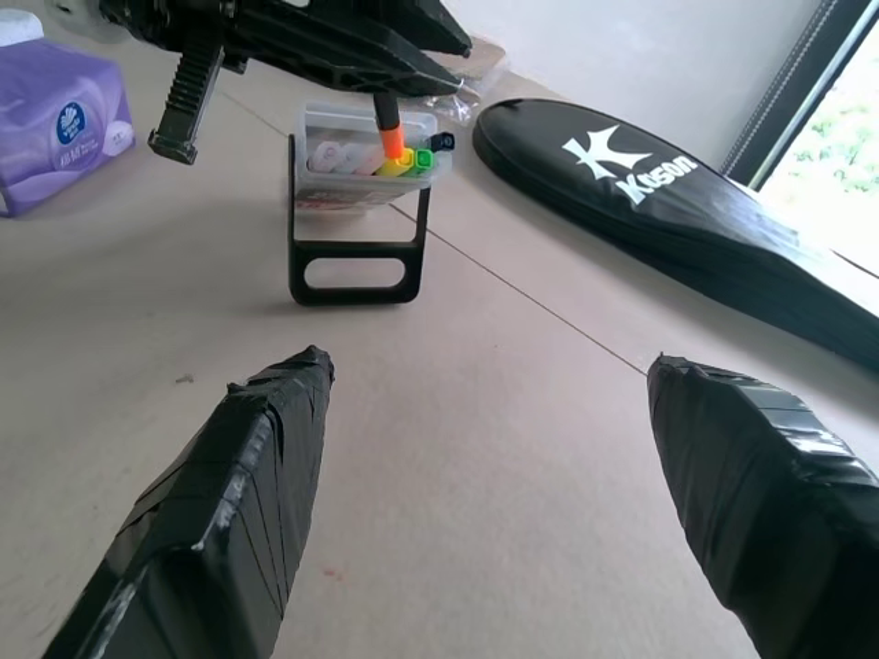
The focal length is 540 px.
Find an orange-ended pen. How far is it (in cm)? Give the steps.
Position in the image: (389, 124)
Endpoints: (382, 92), (397, 156)
Size in pixels = √((397 - 382)² + (156 - 92)²) = 66 px
Actual size ≈ 3.1 cm
Depth = focal length × actual size / size in pixels = 540 × 3.1 / 66 = 25.4 cm
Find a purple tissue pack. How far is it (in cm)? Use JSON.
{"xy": [65, 117], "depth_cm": 32.5}
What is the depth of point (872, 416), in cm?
36.2
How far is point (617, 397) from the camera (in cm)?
32.3
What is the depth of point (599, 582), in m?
0.235
